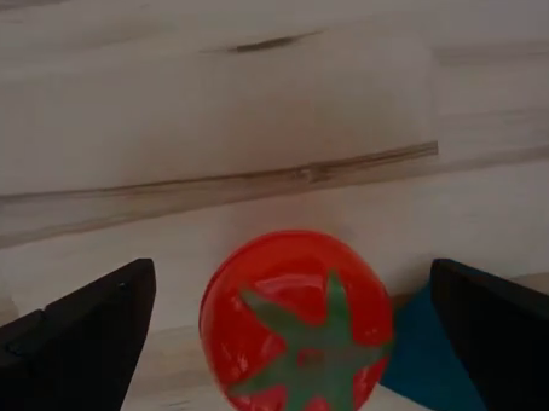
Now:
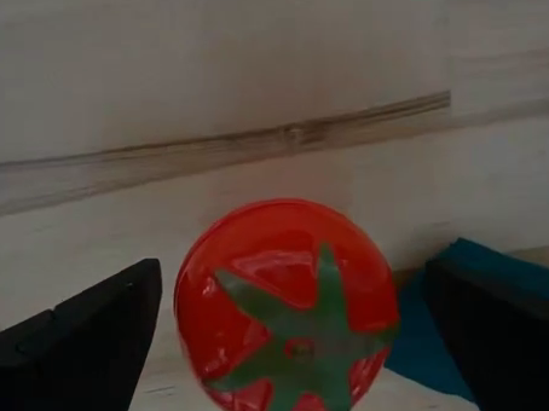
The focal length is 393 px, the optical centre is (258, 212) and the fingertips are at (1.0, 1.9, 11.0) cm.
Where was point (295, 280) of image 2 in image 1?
[308, 300]
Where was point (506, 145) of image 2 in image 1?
[486, 188]
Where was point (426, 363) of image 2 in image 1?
[418, 380]
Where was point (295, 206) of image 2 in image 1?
[307, 236]
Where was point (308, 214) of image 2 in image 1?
[318, 243]
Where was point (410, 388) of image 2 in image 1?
[403, 405]
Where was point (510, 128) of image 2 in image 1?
[490, 174]
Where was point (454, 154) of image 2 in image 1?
[441, 194]
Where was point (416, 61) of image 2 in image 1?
[408, 116]
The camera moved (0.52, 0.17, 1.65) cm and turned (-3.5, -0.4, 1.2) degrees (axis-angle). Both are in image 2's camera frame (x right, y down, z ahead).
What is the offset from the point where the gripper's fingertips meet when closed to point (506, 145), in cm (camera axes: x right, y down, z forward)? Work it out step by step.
Same point in image 1: (486, 188)
Lens distortion: small
Corrected for the turn = (486, 188) rotated by (3.5, 0.4, -1.2) degrees = (490, 159)
Disparity in x = 490 - 506 = -16 px
Pixels from centre = 490 - 258 = 232 px
Depth = (focal length * move right - pixels from centre * move ahead) / disparity = (393 * 0.52 - 232 * 1.65) / (-16) = (204.36 - 382.8) / (-16) = -178.44 / (-16) = 11.2 cm
Right of the camera = (x - centre x) * depth / focal length = (506 - 258) * 11.2 / 393 = 7.1 cm
Down from the camera = (y - centre y) * depth / focal length = (145 - 212) * 11.2 / 393 = -1.9 cm
Offset = (right, down, depth) - fingertips = (7.1, -1.9, 11.2) - (1.0, 1.9, 11.0) = (6.1, -3.8, 0.2) cm
Is that point where the fingertips would close? no
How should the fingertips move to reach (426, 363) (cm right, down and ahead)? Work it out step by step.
Same point in image 1: (418, 380)
Lens distortion: small, but the point shifts too little to triangulate reliably
Estimated depth: about 13.6 cm
Right of the camera = (x - centre x) * depth / focal length = (426 - 258) * 13.6 / 393 = 5.8 cm
Down from the camera = (y - centre y) * depth / focal length = (363 - 212) * 13.6 / 393 = 5.2 cm
Offset = (right, down, depth) - fingertips = (5.8, 5.2, 13.6) - (1.0, 1.9, 11.0) = (4.8, 3.3, 2.6) cm
Is that point where the fingertips would close? no
